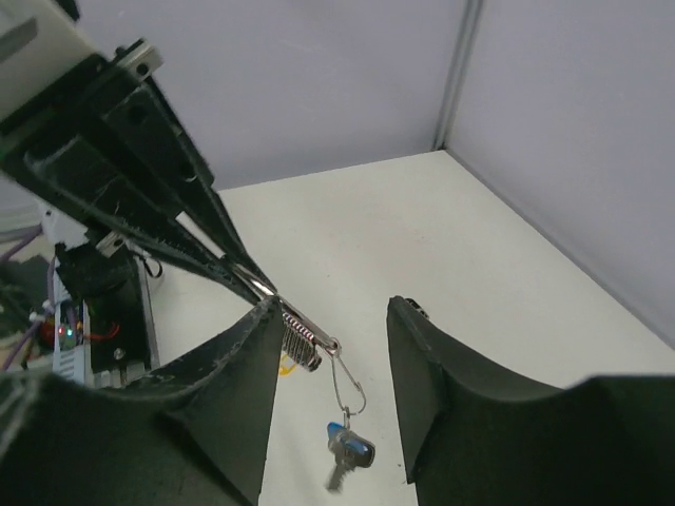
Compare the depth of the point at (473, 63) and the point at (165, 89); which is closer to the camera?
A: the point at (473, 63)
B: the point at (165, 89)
B

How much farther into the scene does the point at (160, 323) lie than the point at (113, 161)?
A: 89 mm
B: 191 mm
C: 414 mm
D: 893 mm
C

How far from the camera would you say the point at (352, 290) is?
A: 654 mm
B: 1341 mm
A

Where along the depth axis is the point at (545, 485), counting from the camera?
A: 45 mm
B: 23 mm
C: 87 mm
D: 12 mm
A

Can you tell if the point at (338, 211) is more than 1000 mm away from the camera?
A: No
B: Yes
A

